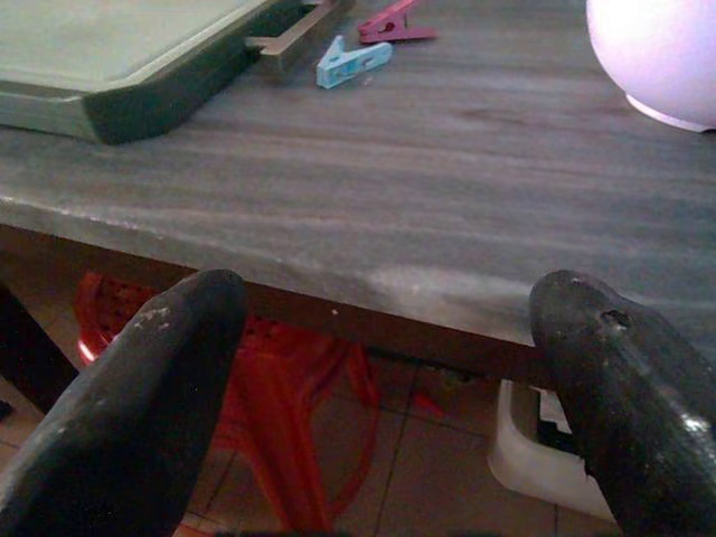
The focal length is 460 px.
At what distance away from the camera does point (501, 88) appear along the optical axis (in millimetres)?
233

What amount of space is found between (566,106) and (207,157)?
0.168 metres

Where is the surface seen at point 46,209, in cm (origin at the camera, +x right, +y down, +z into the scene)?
(-11.7, -2.2, 17.0)

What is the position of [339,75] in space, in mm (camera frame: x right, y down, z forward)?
(-11, -101, 238)

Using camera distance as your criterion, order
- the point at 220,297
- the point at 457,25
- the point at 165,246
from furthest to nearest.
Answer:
1. the point at 457,25
2. the point at 165,246
3. the point at 220,297

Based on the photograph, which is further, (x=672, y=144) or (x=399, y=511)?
(x=399, y=511)

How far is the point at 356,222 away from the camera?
0.519ft

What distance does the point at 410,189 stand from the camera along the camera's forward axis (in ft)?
0.562

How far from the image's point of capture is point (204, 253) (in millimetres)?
156

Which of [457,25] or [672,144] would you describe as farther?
[457,25]

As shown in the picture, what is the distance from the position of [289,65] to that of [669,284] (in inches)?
7.87

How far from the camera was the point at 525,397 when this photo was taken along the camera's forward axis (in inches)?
24.87

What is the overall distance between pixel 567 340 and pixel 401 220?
0.084 metres

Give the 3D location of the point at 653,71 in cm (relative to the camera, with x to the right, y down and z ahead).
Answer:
(11.9, -8.1, 18.4)

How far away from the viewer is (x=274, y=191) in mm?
172

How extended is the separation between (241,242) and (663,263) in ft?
0.439

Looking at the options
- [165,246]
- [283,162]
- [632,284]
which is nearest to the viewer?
[632,284]

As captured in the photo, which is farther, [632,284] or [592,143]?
[592,143]

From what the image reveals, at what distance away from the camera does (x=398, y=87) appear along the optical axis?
236 millimetres

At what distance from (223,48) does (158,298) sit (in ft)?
0.658

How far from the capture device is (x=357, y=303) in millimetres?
149

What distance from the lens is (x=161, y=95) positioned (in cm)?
19.9

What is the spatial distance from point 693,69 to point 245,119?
0.605 ft
